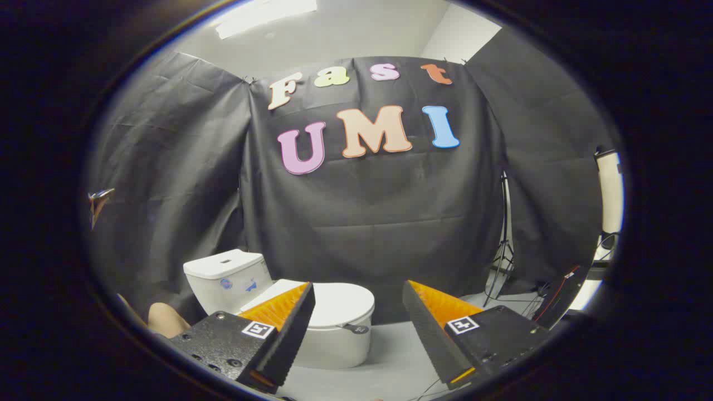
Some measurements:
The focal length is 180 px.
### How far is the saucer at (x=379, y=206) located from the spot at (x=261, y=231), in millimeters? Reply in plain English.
I don't see a saucer.

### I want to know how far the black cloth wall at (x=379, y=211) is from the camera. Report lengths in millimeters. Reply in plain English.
Depth: 806 mm.

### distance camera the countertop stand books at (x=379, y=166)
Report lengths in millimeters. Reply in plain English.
I can't see the countertop stand books here.

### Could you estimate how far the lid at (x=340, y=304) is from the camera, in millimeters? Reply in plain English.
Roughly 491 mm from the viewpoint.

